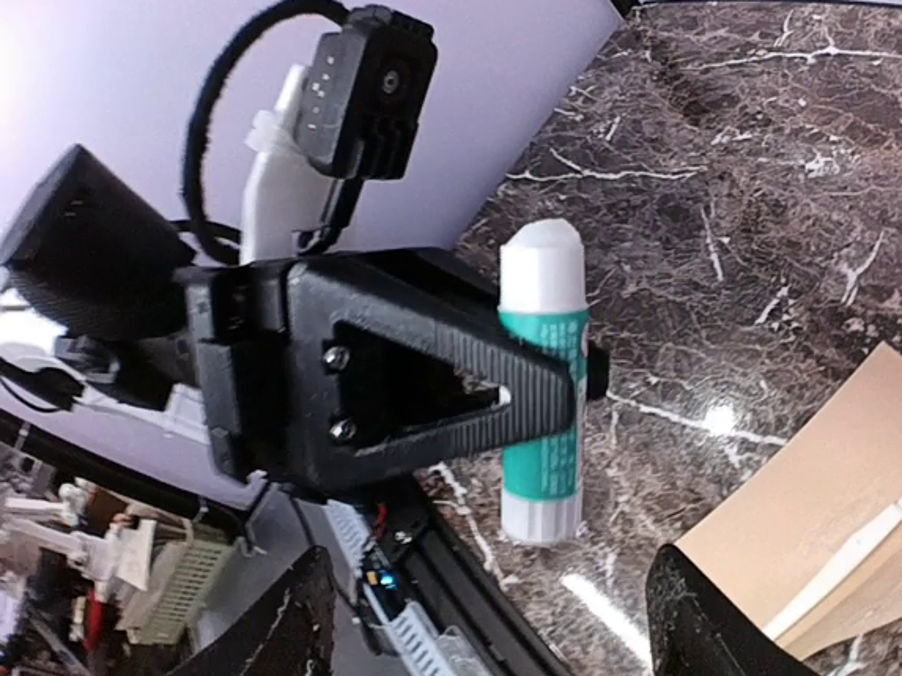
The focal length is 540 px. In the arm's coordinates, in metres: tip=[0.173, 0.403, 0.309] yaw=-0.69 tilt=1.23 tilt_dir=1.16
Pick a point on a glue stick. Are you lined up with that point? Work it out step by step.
Glue stick: pixel (543, 306)
Spot straight below the gripper: (773, 610)
Offset right in the image ≈ 0.012 m (measured parallel to the ground, though from here the point appears left of the landing spot)
Offset up in the image ≈ 0.062 m
Image right, in the arm's axes = (cos(yaw), sin(yaw)) = (cos(-0.69), sin(-0.69)) = (0.771, -0.637)
Image up, in the arm's axes = (-sin(yaw), cos(yaw)) = (0.637, 0.771)
Move = offset right · image right + offset up · image up = 0.012 · (0.771, -0.637) + 0.062 · (0.637, 0.771) = (0.049, 0.040) m
Target = tip + move = (0.173, 0.403) + (0.049, 0.040) = (0.222, 0.443) m
Distance to move = √(0.049² + 0.040²) = 0.063 m
Lined up (within 0.02 m)? 0.063 ≥ 0.02, so no
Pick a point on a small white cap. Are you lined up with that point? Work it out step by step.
Small white cap: pixel (543, 256)
Spot straight below the gripper: (773, 610)
Offset right in the image ≈ 0.017 m (measured parallel to the ground, though from here the point appears left of the landing spot)
Offset up in the image ≈ 0.070 m
Image right, in the arm's axes = (cos(yaw), sin(yaw)) = (cos(-0.69), sin(-0.69)) = (0.771, -0.637)
Image up, in the arm's axes = (-sin(yaw), cos(yaw)) = (0.637, 0.771)
Move = offset right · image right + offset up · image up = 0.017 · (0.771, -0.637) + 0.070 · (0.637, 0.771) = (0.058, 0.043) m
Target = tip + move = (0.173, 0.403) + (0.058, 0.043) = (0.231, 0.446) m
Distance to move = √(0.058² + 0.043²) = 0.072 m
Lined up (within 0.02 m)? 0.072 ≥ 0.02, so no
